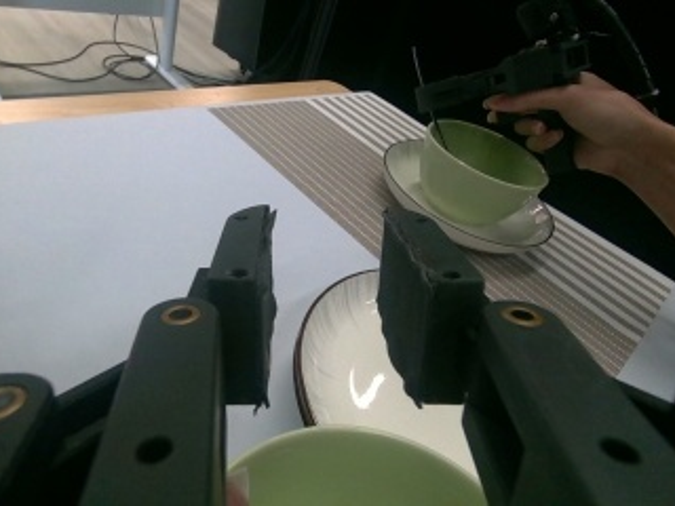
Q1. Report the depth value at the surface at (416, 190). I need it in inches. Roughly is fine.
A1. About 19 inches

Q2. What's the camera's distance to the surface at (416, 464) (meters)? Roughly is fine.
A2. About 0.16 meters

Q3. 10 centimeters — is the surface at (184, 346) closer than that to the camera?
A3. Yep

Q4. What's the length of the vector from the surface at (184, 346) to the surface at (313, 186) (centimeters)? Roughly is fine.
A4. About 39 centimeters

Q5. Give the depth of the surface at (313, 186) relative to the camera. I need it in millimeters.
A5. About 442 millimeters

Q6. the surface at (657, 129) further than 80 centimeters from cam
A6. Nope

